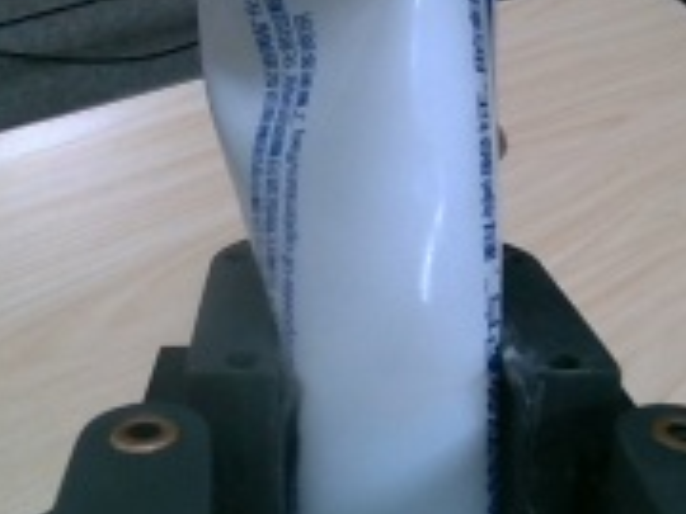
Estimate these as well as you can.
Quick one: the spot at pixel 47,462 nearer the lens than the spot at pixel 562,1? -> Yes
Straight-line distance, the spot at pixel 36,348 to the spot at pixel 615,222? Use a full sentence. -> The direct distance between the spot at pixel 36,348 and the spot at pixel 615,222 works out to 10.8 inches.
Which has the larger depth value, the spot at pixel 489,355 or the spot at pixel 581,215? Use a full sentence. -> Between the spot at pixel 489,355 and the spot at pixel 581,215, the one lying at greater depth is the spot at pixel 581,215.
